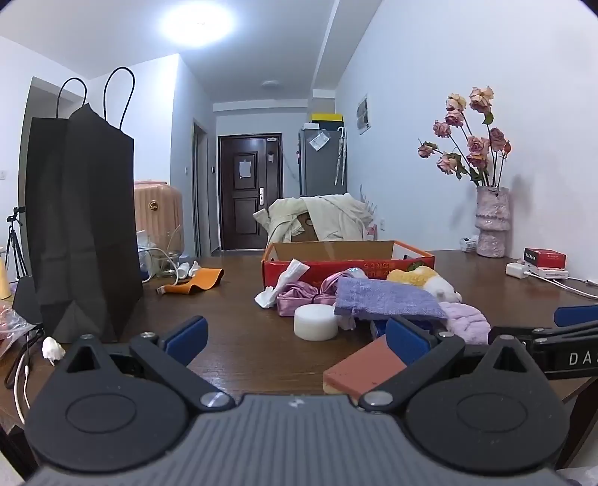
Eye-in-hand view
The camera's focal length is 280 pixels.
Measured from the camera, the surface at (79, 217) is 11 in away.
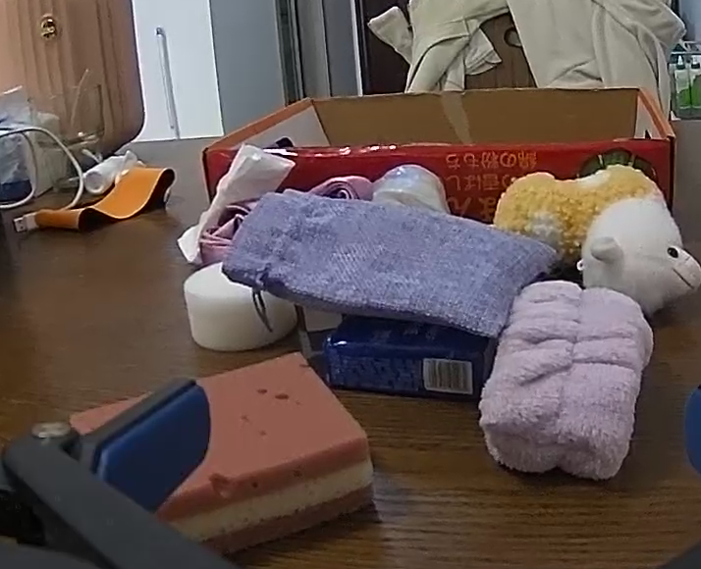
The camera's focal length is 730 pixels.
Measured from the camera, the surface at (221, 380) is 11 in away.
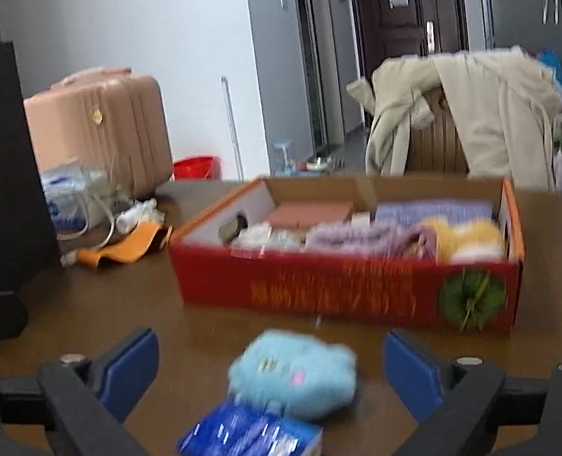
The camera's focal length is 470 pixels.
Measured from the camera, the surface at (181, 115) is 126 in away.
